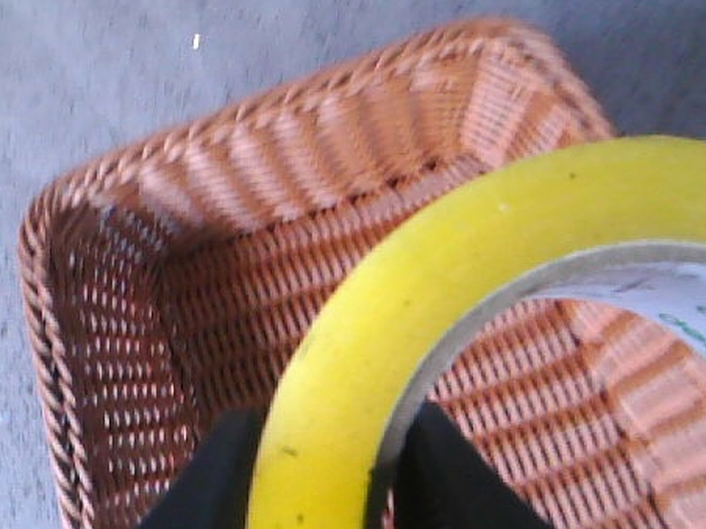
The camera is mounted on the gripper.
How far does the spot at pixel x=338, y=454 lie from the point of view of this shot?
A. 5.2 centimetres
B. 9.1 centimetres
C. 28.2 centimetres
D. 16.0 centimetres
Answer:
B
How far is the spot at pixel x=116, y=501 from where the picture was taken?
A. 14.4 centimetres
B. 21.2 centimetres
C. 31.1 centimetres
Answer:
C
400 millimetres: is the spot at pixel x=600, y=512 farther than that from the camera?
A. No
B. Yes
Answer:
A
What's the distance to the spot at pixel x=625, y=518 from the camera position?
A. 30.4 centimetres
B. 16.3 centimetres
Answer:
A
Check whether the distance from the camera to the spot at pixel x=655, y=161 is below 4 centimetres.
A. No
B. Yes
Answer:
A
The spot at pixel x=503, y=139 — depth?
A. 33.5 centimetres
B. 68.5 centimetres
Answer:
A
